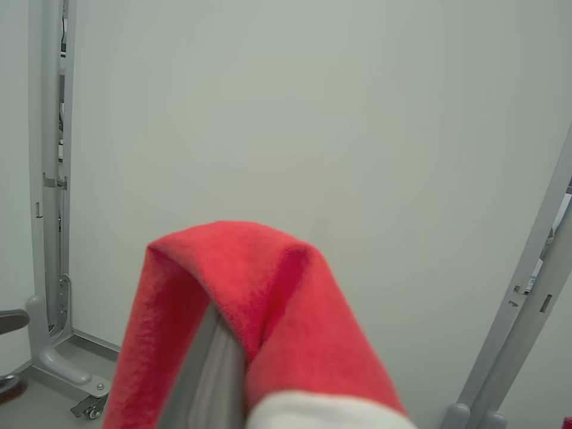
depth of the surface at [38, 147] 54.1 cm
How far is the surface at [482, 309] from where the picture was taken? 59.4 cm
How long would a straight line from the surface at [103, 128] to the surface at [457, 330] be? 87.0 cm
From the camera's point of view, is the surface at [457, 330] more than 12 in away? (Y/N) Y
